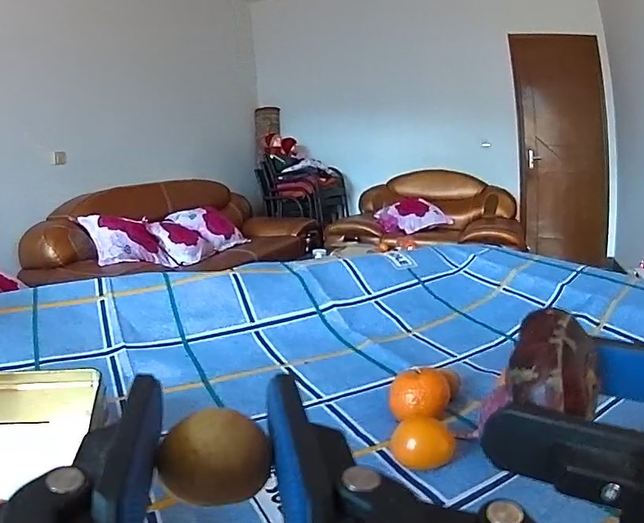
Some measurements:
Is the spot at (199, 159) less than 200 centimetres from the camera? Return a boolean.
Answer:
False
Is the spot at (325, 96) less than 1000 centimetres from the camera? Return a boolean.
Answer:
True
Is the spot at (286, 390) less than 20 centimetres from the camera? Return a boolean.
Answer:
True
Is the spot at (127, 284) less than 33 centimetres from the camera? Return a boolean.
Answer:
False
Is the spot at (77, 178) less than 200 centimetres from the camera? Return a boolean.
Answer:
False
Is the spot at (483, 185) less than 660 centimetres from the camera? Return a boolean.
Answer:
True
